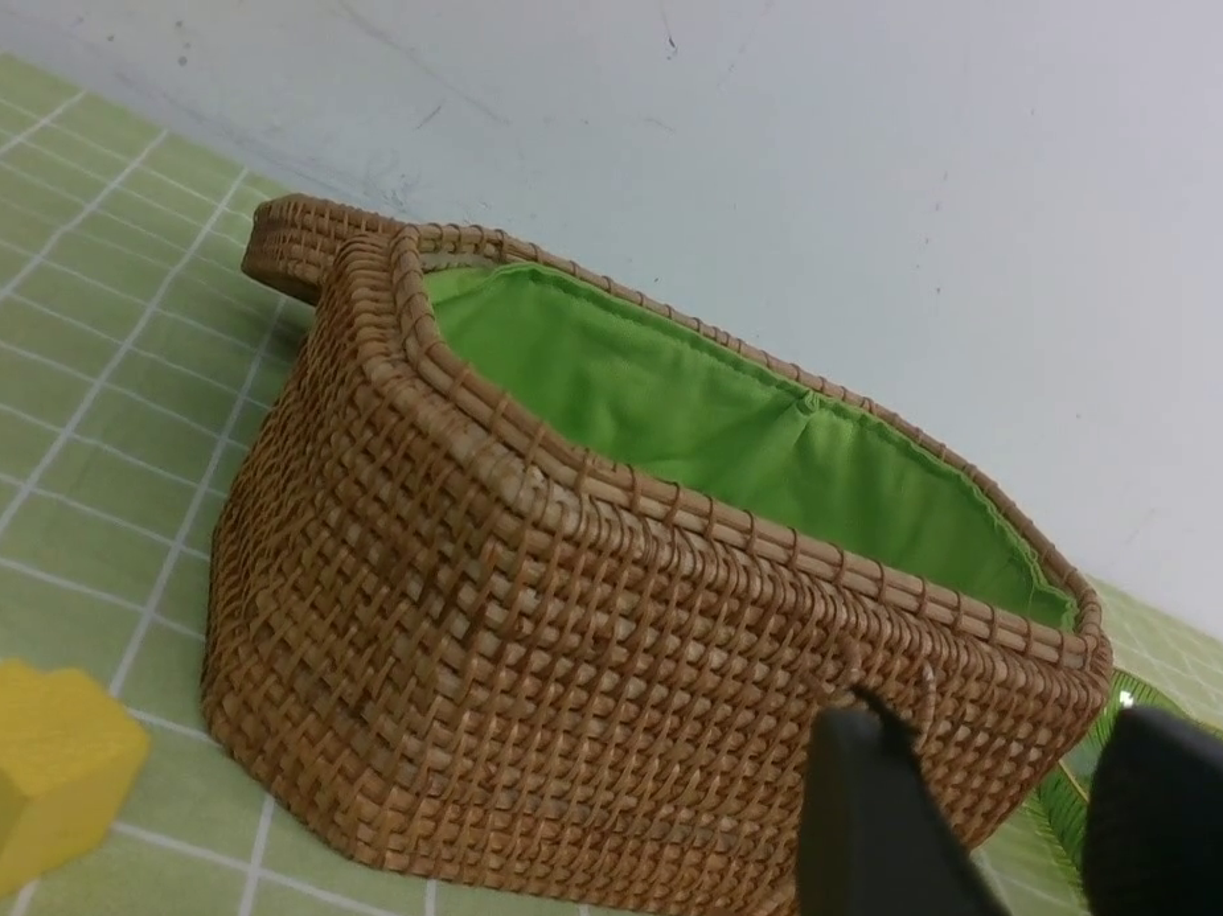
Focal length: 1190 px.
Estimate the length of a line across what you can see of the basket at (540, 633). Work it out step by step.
Actual span ≈ 27.2 cm
Edges: (220, 512), (1113, 668)
Span in the image = √((1113 - 220)² + (668 - 512)²) = 907 px
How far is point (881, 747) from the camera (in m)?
0.103
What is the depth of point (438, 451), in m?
0.274
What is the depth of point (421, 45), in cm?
66.4
